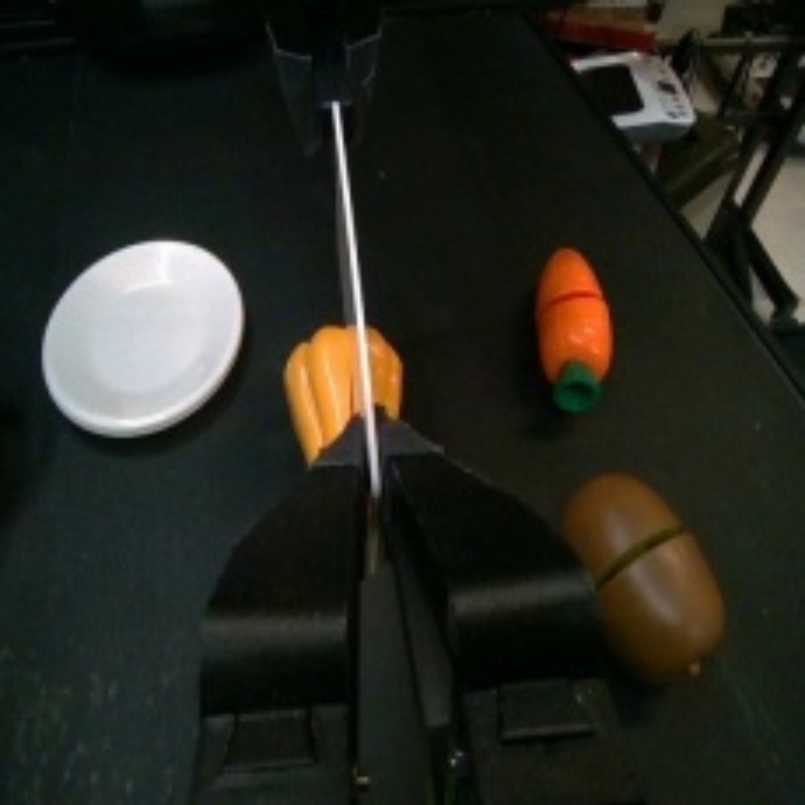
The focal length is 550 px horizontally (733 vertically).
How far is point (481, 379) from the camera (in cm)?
31.0
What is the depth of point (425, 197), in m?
0.387
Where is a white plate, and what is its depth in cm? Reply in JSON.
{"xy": [148, 330], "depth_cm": 31.1}
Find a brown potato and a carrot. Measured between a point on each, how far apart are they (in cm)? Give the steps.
Brown potato: at (645, 565), depth ≈ 21.0 cm
Carrot: at (575, 320), depth ≈ 28.8 cm
Offset in the image plane ≈ 7.5 cm
Depth offset = 28.8 - 21.0 = 7.8 cm
Straight-line distance = sqrt(offset in the image plane^2 + depth offset^2) = sqrt(7.5^2 + 7.8^2) = 10.8 cm
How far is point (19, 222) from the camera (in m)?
0.360
